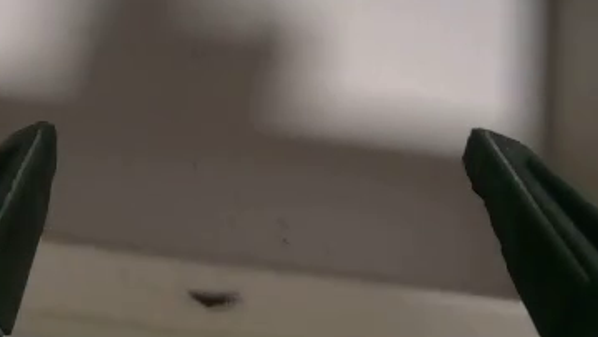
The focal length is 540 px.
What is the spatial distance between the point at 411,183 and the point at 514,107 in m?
0.07

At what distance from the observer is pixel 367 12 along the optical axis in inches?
12.16

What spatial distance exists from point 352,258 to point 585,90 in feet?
0.47

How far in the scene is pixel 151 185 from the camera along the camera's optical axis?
284 mm

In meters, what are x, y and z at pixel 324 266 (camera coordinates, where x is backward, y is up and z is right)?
(-0.297, -0.052, 0.013)

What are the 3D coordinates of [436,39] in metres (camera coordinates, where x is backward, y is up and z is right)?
(-0.313, 0.072, 0.075)

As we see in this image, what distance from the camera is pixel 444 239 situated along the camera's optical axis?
1.015ft

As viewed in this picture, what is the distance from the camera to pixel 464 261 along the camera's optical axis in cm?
31.3

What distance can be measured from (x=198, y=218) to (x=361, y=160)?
0.09m

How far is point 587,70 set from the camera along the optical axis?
0.968 ft

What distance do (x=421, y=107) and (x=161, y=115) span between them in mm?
141

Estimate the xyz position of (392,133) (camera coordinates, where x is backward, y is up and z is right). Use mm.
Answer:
(-305, 19, 50)

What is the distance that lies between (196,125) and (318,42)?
0.266 ft

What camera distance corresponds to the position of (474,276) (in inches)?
12.40

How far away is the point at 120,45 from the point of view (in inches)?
11.32

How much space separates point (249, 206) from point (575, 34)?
0.636 ft

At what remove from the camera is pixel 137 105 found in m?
0.29

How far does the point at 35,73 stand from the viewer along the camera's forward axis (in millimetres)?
279
